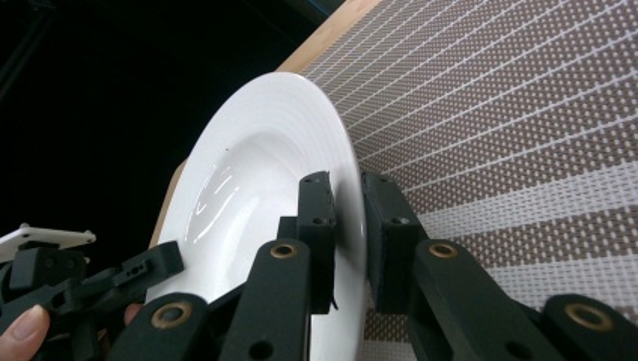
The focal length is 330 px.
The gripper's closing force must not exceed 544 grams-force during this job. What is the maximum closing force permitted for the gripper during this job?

544 grams-force

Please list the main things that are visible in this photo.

Plate, placemat, black grippers, fingertips, wooden edge

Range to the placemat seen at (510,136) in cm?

11.0

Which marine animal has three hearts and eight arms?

The octopus

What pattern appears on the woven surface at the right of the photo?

White stripes on brown and white weave

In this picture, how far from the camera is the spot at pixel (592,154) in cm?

9.0

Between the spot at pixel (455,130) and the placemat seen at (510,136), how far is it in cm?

2.3

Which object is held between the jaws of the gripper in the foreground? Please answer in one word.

Plate

